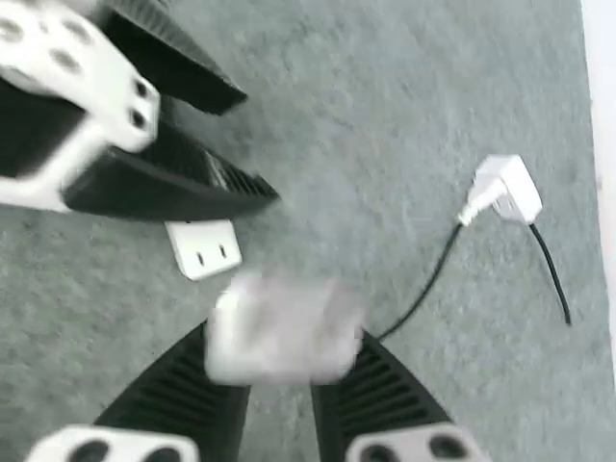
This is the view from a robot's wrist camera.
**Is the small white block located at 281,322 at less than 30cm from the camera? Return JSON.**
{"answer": true}

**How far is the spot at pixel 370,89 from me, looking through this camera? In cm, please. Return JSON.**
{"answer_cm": 27.4}

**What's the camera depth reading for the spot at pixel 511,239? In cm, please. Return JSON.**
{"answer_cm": 34.6}

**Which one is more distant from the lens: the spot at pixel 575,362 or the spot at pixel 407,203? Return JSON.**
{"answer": "spot at pixel 575,362"}

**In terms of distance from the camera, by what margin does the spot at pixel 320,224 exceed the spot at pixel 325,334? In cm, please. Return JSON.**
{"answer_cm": 16.2}

